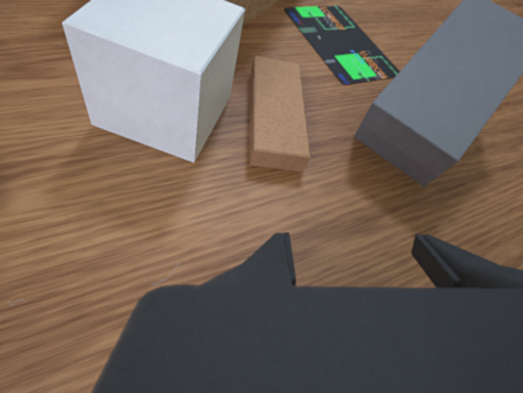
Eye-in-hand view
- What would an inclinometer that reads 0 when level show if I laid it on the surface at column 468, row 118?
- about 18°
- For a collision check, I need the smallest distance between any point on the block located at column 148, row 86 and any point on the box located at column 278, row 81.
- about 1.1 centimeters
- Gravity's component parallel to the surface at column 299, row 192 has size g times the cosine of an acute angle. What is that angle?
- about 90°
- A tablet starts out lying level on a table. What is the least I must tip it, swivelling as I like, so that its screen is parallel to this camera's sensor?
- about 35°
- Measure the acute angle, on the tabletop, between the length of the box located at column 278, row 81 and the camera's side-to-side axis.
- about 89°
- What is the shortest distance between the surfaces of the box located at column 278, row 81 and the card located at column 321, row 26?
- about 3.1 centimeters
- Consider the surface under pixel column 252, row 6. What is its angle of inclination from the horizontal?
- about 90°
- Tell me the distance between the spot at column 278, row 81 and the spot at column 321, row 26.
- about 9.6 centimeters
